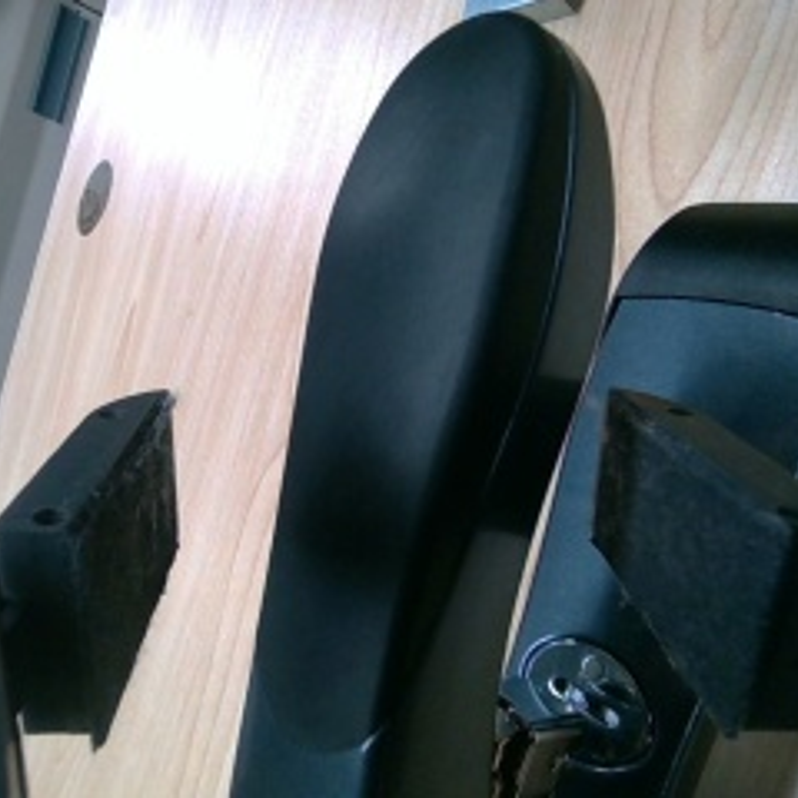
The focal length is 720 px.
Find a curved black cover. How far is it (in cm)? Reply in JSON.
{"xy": [467, 247], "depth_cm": 8.2}
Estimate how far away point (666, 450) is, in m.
0.085
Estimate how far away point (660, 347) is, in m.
0.151
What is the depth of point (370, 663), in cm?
8.8
